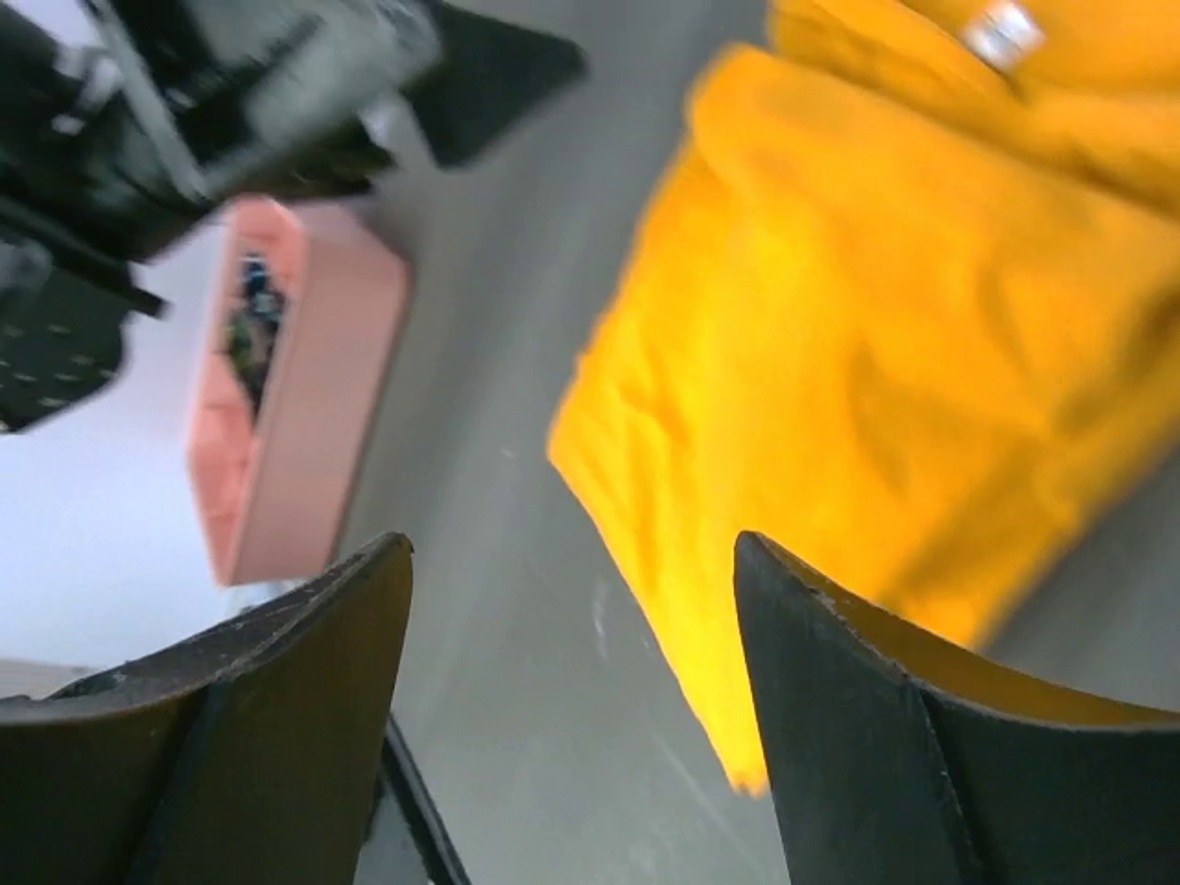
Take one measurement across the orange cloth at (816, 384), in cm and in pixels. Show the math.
True size ≈ 22.1 cm
Endpoints: (627, 579), (1125, 70)
Size in pixels = √((1125 - 627)² + (579 - 70)²) = 712 px
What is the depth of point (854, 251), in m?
0.187
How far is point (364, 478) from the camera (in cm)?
57.5
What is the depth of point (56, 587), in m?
0.733
